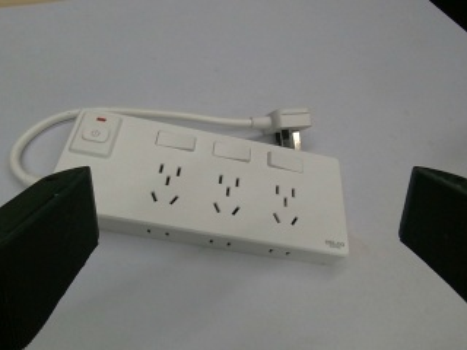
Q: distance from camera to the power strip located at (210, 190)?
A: 23.0 cm
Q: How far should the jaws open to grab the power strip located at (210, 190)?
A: 8.6 cm
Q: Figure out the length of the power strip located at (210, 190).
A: 21.1 cm
